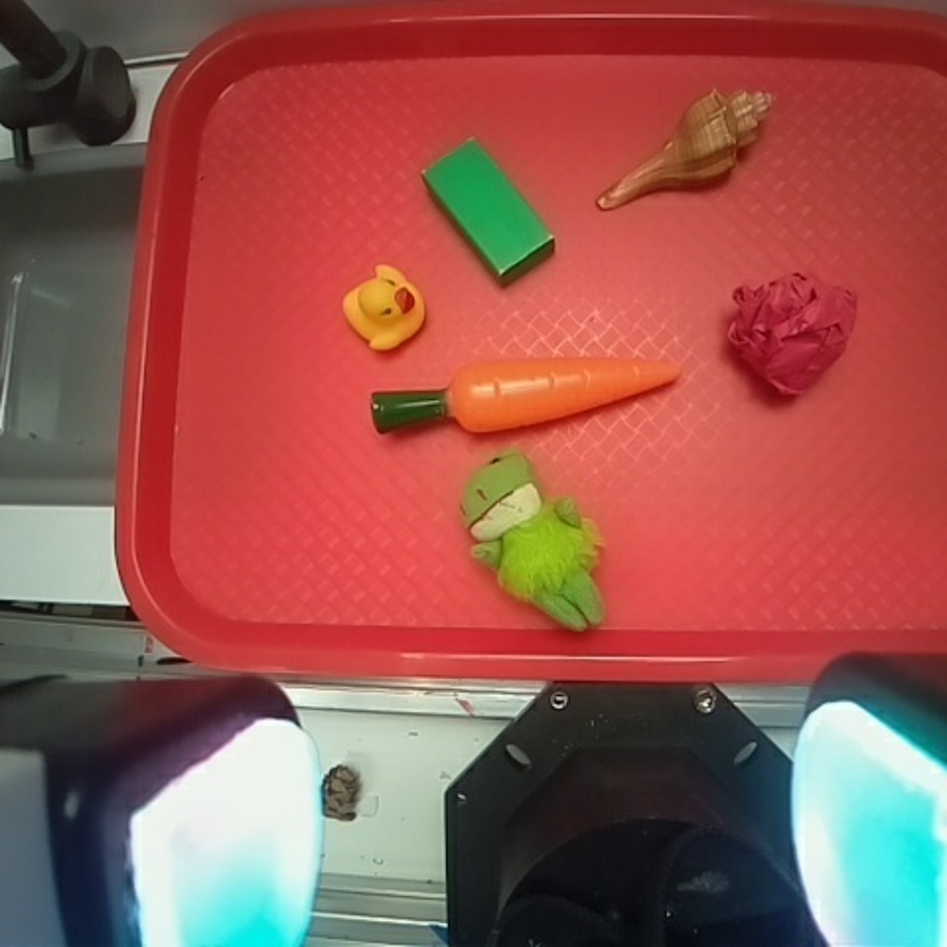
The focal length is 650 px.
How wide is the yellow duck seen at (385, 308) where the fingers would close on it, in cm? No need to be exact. 3 centimeters, roughly.
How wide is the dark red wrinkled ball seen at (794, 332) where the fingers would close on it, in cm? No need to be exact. 5 centimeters, roughly.
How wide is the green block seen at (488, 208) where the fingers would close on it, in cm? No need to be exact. 3 centimeters, roughly.
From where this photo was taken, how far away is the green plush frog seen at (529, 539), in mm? Its depth is about 255 millimeters.
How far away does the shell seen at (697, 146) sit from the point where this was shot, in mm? Roughly 282 millimeters.
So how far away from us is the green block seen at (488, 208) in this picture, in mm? Close to 290 millimeters.
